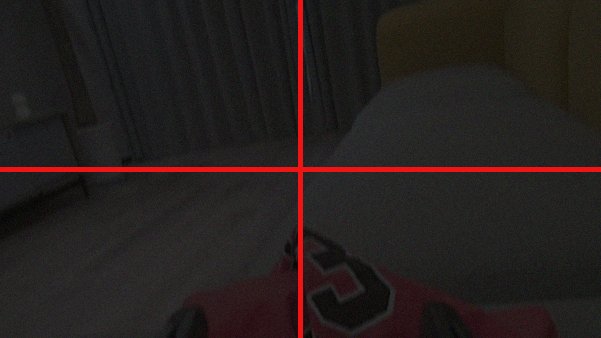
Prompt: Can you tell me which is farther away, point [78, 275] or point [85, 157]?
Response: point [85, 157]

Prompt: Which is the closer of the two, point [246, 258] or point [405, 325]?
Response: point [405, 325]

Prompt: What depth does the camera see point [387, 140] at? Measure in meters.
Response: 1.14 m

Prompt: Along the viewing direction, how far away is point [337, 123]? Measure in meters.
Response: 3.76 m

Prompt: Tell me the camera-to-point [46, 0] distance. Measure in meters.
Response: 3.27 m

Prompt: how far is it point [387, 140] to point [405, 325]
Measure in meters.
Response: 0.92 m

